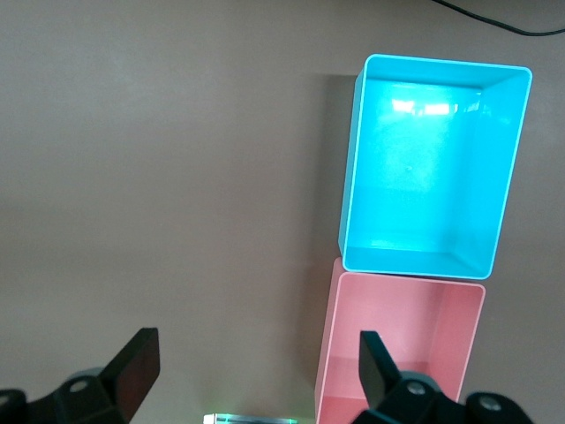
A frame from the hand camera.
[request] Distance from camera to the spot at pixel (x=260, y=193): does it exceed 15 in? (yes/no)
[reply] Yes.
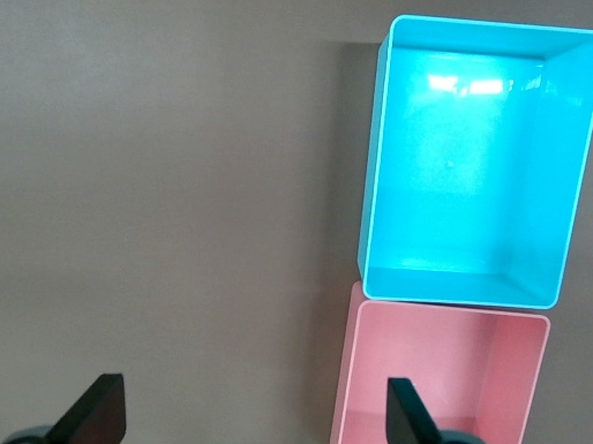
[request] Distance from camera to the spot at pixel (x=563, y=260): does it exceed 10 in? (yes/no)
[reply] Yes.
